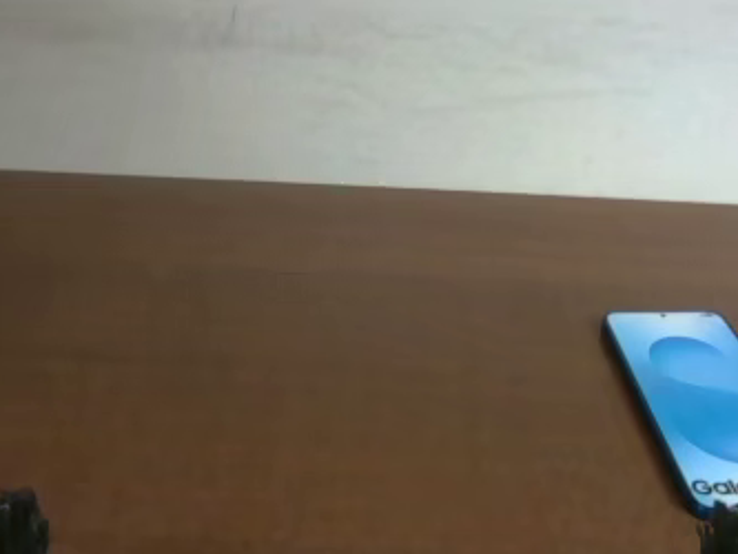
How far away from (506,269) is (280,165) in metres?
0.232

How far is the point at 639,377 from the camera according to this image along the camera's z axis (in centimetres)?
38.9

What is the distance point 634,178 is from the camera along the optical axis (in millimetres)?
607

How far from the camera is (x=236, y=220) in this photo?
1.873 feet

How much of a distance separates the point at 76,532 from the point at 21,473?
50 mm

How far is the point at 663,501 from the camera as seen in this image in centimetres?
32.1

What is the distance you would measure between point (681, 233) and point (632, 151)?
0.083 m

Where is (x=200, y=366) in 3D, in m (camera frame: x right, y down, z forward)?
(-0.094, 0.050, 0.406)

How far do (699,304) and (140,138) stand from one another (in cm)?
46.7

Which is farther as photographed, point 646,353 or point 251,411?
point 646,353

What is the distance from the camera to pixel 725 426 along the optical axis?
352 millimetres

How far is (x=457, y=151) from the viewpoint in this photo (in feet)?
1.999

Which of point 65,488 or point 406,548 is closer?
point 406,548

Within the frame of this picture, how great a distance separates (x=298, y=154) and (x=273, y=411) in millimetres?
304

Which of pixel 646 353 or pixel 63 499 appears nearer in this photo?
pixel 63 499

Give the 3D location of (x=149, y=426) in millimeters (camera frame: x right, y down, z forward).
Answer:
(-110, 75, 364)

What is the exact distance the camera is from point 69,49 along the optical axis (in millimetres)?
597

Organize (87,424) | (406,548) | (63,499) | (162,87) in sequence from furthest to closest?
(162,87) > (87,424) > (63,499) > (406,548)

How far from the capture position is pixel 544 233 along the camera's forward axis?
0.558 meters

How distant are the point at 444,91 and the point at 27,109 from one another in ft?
1.176

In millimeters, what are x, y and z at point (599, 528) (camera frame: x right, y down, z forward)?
(100, 109, 309)

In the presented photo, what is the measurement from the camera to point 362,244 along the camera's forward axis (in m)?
0.535

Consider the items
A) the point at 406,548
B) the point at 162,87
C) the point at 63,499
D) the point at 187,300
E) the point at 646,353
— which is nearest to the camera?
the point at 406,548
